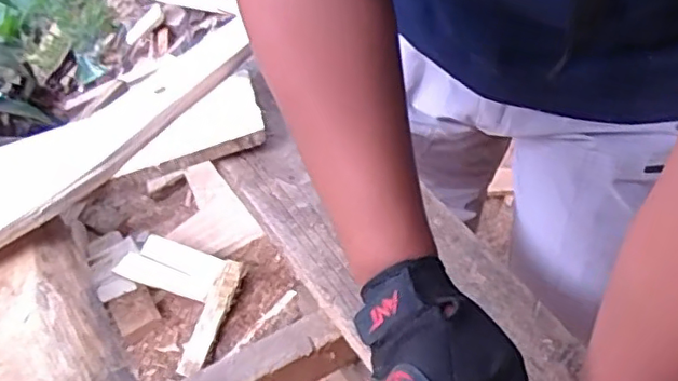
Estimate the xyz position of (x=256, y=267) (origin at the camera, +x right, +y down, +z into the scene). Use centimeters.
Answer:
(-17.1, 15.9, 133.0)

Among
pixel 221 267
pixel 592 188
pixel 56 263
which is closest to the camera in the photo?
pixel 592 188

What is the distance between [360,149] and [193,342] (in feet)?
2.938

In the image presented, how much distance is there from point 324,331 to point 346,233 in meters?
0.182

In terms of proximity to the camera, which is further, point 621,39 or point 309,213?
point 309,213

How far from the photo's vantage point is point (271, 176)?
2.124 ft

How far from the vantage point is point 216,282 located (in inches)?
50.25

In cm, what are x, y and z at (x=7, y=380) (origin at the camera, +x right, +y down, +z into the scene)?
(-27.3, 15.6, 52.4)

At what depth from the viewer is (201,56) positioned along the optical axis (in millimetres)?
1973

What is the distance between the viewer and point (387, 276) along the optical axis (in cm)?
40.2

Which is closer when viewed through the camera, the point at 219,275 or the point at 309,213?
the point at 309,213

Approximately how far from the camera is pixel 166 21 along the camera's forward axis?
6.970ft

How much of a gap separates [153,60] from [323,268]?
5.206 feet

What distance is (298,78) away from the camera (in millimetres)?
401

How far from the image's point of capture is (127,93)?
187.8 centimetres

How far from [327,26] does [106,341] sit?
13.82 inches

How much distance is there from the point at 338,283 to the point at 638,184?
26.2 centimetres

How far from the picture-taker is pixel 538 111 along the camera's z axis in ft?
1.840

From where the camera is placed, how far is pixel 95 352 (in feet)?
1.808

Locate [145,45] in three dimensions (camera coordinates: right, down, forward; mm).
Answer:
(-619, -462, 2074)

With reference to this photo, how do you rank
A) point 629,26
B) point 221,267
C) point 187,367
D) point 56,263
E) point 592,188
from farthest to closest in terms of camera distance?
point 221,267 → point 187,367 → point 56,263 → point 592,188 → point 629,26

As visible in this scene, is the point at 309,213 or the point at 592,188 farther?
the point at 309,213

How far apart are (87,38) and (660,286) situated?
227.9 centimetres
